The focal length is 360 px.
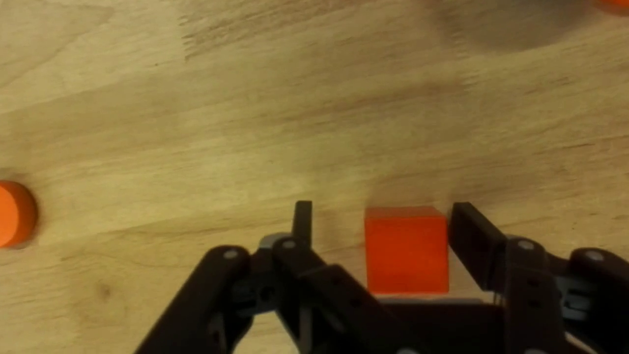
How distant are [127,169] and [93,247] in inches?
1.90

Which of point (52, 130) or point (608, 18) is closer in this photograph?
point (608, 18)

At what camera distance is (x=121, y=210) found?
19.5 centimetres

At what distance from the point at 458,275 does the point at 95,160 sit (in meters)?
0.20

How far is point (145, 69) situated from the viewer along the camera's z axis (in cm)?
18.8

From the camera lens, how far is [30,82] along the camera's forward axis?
0.20 m

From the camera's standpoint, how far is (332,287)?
0.09 metres

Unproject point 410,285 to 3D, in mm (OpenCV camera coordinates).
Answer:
(38, 43, 147)

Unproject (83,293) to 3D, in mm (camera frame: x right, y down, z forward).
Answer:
(-130, 64, 202)

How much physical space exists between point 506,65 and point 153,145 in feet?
0.58

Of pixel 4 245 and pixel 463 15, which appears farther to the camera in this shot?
pixel 4 245

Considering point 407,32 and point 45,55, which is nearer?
point 407,32

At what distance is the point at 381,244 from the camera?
14.7 cm

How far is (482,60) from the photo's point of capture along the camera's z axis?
16.4 cm

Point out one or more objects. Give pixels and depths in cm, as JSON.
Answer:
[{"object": "red block", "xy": [407, 253], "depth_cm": 14.6}]

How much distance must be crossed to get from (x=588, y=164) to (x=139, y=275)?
22.8 centimetres

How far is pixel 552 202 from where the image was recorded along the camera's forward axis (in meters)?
0.16

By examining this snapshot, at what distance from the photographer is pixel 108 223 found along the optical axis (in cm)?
19.7
